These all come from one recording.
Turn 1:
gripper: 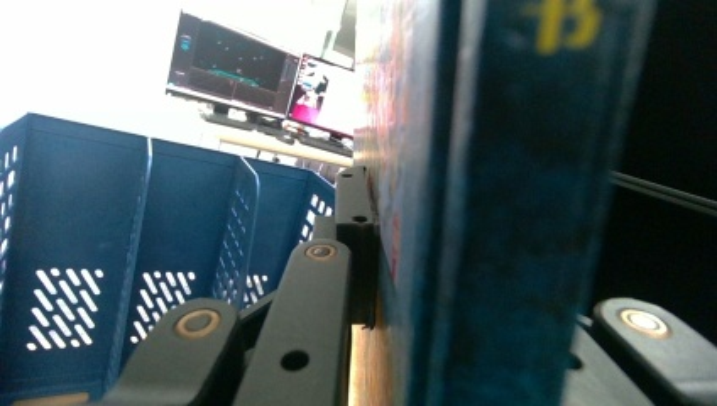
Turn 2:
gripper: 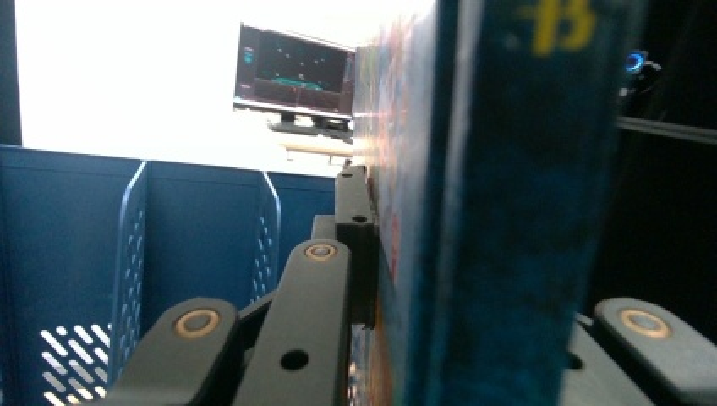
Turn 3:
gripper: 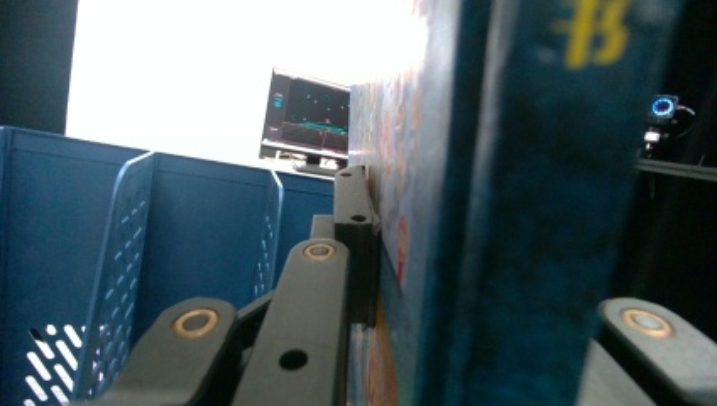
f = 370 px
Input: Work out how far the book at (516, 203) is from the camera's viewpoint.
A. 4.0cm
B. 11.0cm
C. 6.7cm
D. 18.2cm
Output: A
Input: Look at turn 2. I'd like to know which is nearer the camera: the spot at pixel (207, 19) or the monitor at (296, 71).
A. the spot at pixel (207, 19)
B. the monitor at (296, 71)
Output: A
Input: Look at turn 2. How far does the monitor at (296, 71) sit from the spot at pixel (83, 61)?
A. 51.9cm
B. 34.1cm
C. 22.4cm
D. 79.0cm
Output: D
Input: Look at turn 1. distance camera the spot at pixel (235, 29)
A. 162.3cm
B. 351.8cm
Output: A
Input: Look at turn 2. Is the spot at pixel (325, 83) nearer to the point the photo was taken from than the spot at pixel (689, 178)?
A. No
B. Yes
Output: A
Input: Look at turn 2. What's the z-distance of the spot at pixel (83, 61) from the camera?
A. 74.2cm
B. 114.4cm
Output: B
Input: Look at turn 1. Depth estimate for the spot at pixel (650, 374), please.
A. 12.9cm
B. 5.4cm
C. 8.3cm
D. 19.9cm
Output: B
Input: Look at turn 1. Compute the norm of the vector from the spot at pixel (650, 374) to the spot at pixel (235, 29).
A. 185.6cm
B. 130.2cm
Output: A
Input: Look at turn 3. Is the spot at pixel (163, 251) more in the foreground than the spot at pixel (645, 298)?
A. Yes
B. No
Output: A
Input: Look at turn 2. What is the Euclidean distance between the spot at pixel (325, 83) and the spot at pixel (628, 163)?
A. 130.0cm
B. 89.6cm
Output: A
